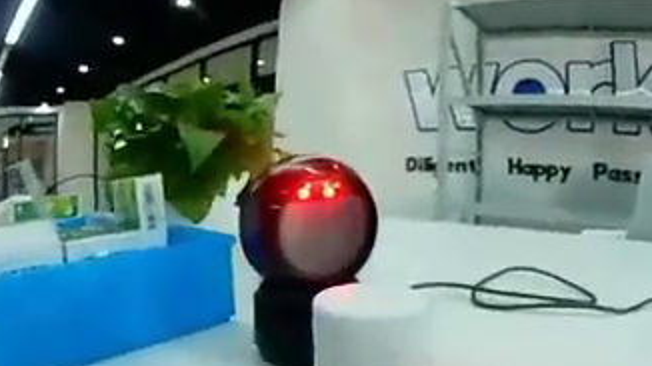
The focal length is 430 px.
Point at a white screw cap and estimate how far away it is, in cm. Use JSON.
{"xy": [369, 329], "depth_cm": 9.2}
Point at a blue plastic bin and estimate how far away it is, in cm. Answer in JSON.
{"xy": [59, 319], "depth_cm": 22.3}
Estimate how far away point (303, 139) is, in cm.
315.4
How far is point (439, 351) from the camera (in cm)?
30.2
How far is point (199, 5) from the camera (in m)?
3.400
